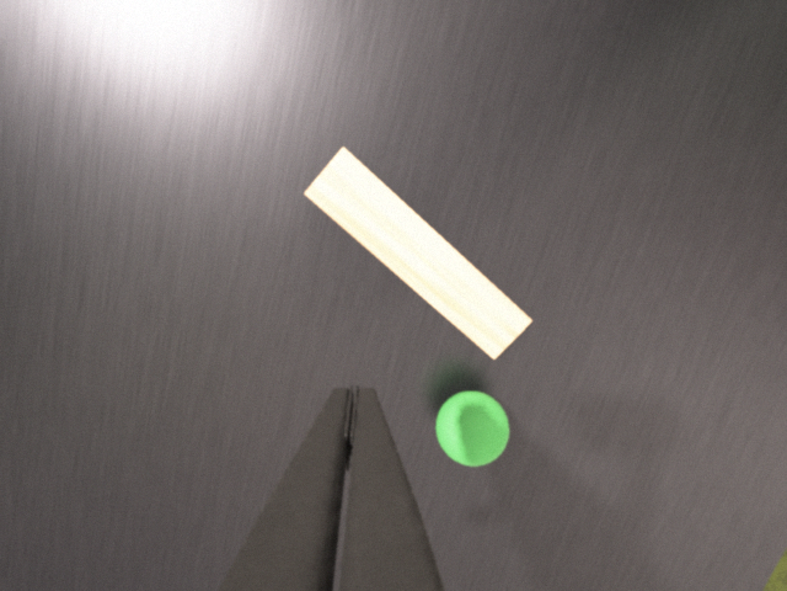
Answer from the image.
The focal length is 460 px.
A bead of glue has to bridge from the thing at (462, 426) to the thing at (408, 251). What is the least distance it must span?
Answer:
2.2 centimetres.
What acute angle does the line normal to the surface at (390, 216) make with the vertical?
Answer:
0°.
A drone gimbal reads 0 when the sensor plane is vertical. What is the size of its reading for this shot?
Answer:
75°.
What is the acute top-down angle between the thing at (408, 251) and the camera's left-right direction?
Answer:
42°.
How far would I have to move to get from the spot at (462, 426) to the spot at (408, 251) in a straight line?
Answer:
10.3 centimetres.
